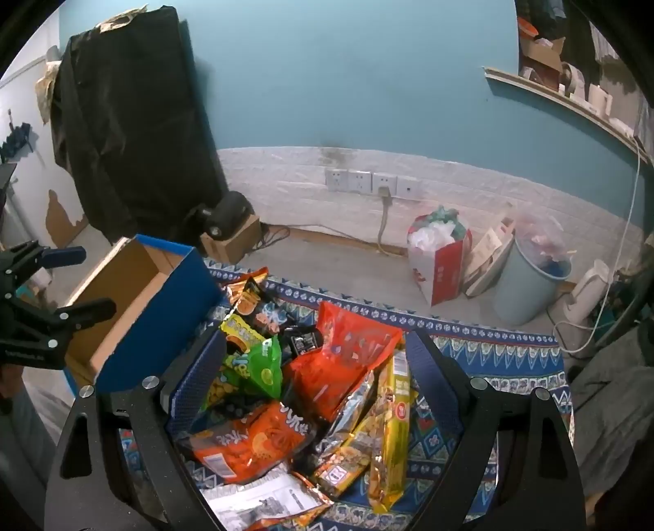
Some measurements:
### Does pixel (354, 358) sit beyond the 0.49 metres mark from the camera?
No

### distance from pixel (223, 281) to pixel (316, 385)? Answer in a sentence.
It's about 0.280 metres.

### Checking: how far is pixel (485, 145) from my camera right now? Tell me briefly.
Close to 0.562 metres.

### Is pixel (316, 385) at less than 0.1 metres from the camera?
No

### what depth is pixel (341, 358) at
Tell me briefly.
0.253 metres from the camera.

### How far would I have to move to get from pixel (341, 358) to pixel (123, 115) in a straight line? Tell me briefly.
Straight line: 0.916 metres.

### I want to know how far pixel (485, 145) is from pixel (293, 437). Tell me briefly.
About 0.824 metres apart.

